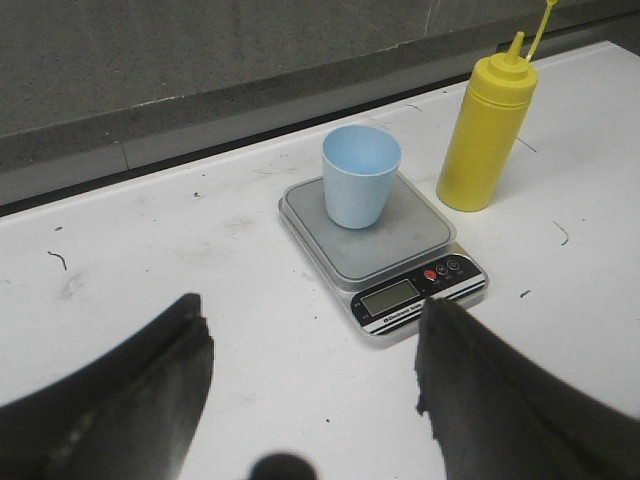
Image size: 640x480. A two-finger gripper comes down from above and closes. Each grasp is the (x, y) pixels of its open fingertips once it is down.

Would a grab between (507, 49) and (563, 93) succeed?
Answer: No

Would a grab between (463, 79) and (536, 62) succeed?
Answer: Yes

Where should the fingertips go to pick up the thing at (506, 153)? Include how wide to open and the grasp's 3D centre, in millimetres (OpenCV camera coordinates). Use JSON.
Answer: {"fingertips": [[464, 65], [550, 84]], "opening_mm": 79, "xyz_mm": [175, -135, 466]}

